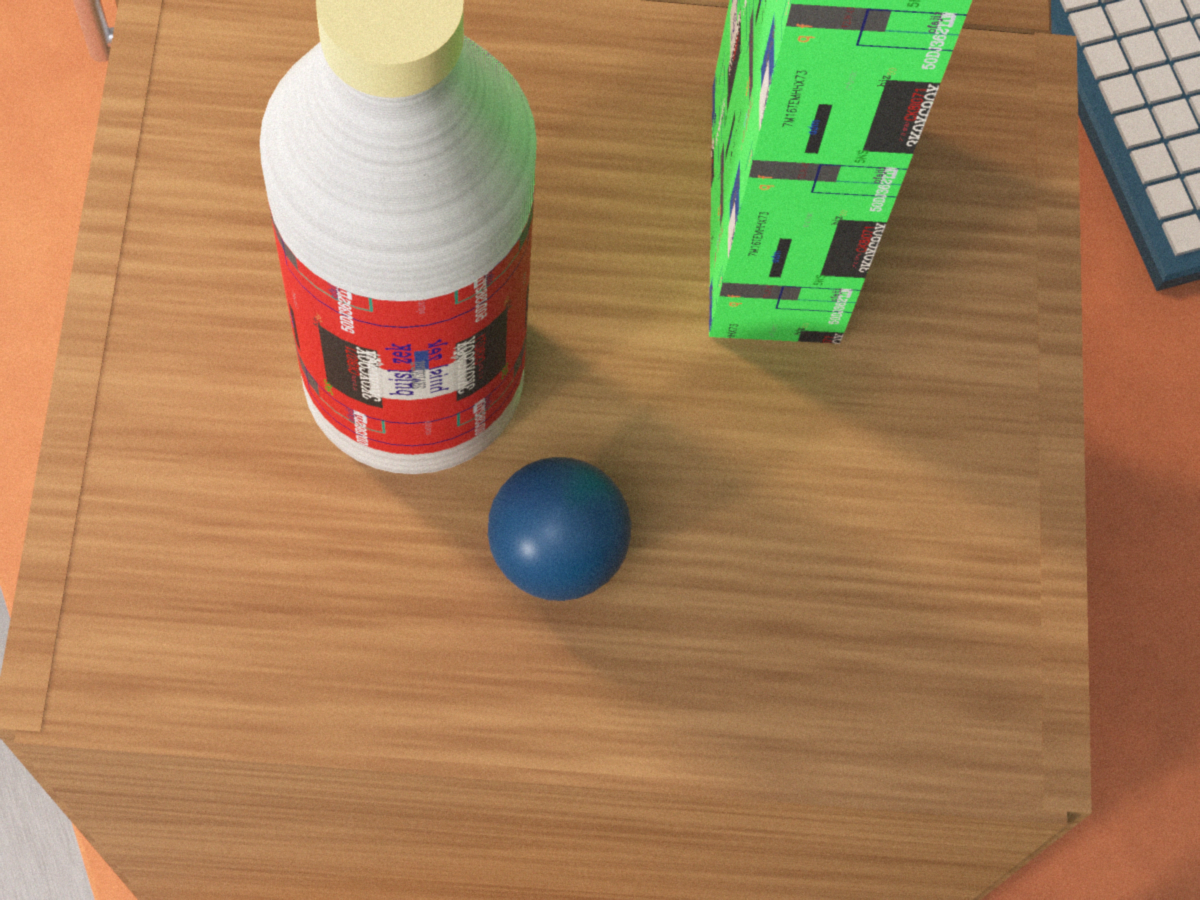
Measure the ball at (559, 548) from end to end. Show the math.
Physical size ≈ 3.8 cm
Edge pixels: (559, 457), (559, 600)
Size in pixels = 600 − 457 = 143 px
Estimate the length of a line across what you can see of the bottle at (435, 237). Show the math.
Physical size ≈ 6.0 cm
Edge pixels: (275, 237), (531, 237)
Size in pixels = 531 − 275 = 256 px
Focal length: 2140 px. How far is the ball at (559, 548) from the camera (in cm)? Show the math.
Depth = focal length × physical size ÷ size in pixels = 2140 × 3.8 ÷ 143 = 56.9 cm
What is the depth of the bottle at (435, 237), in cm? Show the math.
Depth = focal length × physical size ÷ size in pixels = 2140 × 6.0 ÷ 256 = 50.2 cm
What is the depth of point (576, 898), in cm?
72.7
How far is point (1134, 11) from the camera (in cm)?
100.6
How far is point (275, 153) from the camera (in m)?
0.479
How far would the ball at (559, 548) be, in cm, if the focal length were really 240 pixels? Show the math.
Depth = focal length × physical size ÷ size in pixels = 240 × 3.8 ÷ 143 = 6.4 cm
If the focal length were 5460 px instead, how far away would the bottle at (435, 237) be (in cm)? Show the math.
Depth = focal length × physical size ÷ size in pixels = 5460 × 6.0 ÷ 256 = 128.0 cm
